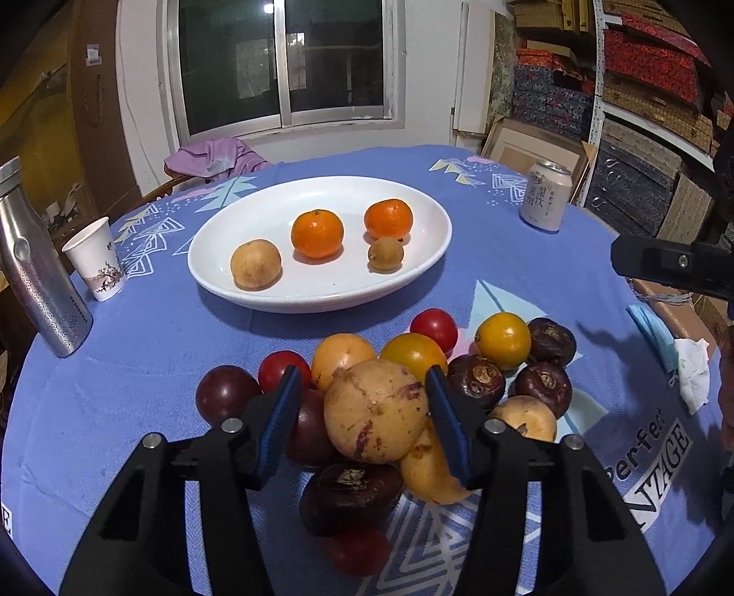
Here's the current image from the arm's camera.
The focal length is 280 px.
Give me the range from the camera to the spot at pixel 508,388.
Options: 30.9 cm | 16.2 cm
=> 16.2 cm
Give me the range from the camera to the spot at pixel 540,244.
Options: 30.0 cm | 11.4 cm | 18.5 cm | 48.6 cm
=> 30.0 cm
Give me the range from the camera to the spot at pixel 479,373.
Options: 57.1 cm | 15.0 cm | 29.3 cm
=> 15.0 cm
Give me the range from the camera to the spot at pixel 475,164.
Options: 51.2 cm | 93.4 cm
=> 51.2 cm
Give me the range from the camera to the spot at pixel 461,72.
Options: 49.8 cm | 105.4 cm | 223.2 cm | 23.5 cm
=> 105.4 cm
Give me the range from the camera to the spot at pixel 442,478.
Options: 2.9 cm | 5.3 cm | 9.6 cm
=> 9.6 cm
